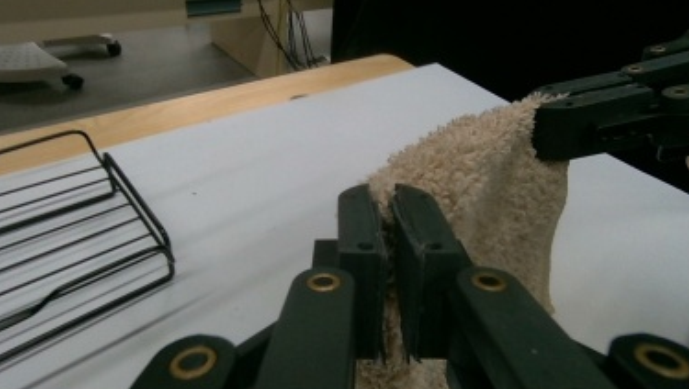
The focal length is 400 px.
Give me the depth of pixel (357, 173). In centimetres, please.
40.4 centimetres.

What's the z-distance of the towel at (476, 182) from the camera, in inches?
5.1 inches.

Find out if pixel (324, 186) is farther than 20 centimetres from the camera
Yep.

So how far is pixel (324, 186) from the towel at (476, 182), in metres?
0.260 metres.

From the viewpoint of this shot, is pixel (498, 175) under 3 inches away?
Nope.

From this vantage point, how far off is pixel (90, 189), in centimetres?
33.3 centimetres.

